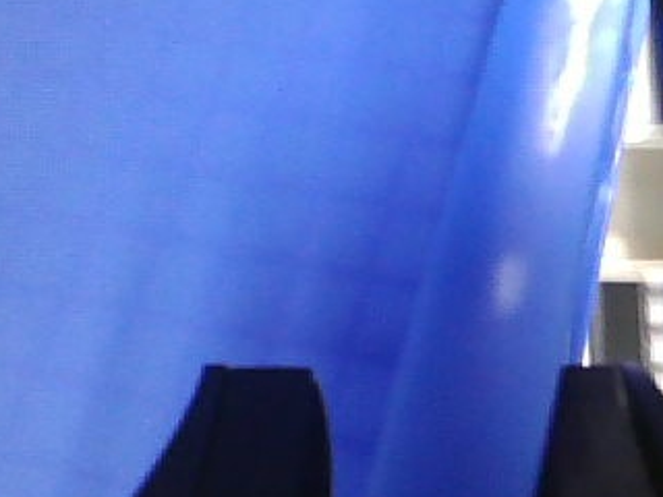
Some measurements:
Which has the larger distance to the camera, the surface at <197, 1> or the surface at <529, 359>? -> surface at <197, 1>
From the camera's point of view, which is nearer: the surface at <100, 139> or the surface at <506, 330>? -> surface at <506, 330>
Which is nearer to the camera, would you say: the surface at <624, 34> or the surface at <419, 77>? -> surface at <624, 34>
